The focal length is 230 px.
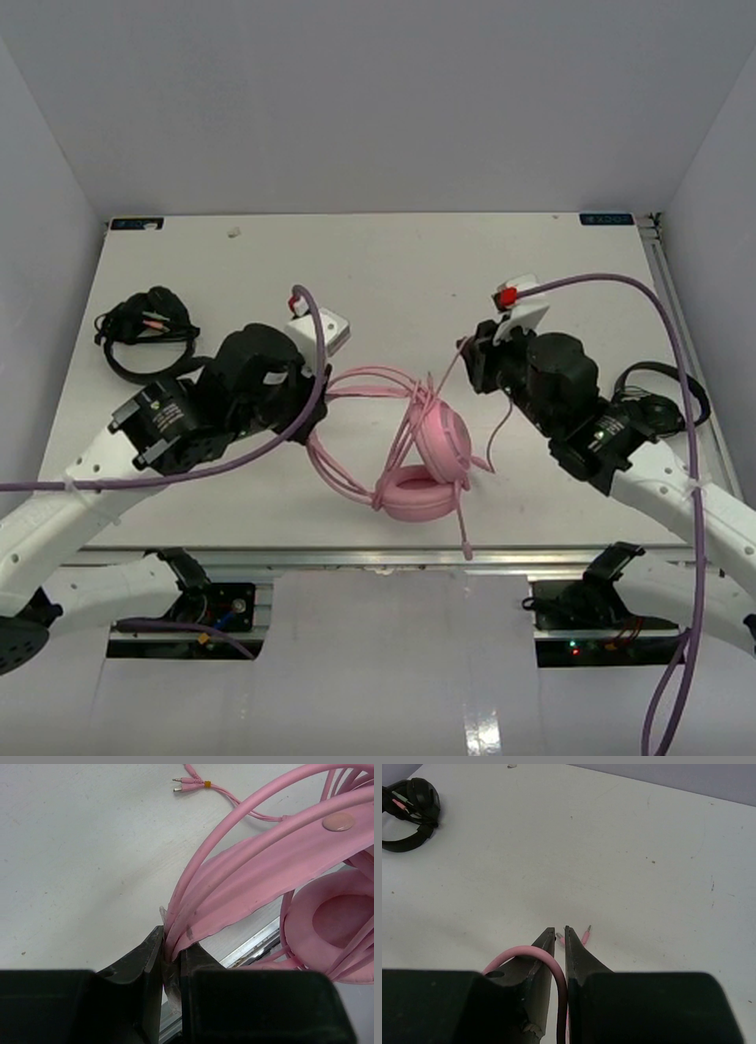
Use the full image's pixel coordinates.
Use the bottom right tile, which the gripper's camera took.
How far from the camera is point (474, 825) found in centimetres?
53.1

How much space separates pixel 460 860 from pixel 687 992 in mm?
532

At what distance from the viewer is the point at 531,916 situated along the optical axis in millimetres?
413

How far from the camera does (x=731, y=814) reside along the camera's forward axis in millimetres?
470

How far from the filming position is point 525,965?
8.5 cm

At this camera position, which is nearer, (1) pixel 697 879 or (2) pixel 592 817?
(1) pixel 697 879

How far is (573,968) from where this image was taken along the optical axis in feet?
0.273

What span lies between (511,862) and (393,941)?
0.861 feet

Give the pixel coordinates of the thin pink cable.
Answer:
(555, 969)

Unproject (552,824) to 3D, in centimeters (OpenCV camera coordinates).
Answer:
(-3.6, -18.5, 50.7)

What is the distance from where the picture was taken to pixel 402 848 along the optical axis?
0.503 meters

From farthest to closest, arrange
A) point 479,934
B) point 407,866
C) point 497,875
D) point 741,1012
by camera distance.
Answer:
point 407,866 > point 497,875 > point 479,934 > point 741,1012

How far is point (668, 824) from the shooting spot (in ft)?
1.560

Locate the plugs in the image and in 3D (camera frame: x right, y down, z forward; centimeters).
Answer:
(585, 935), at (2.8, 4.8, 38.5)

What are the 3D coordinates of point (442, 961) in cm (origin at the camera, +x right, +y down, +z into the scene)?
(-22.0, 9.3, 39.3)

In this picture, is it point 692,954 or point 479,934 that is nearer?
point 692,954

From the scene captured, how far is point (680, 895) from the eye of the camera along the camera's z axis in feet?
1.319

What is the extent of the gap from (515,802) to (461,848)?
170 mm

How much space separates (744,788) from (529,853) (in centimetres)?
45.8
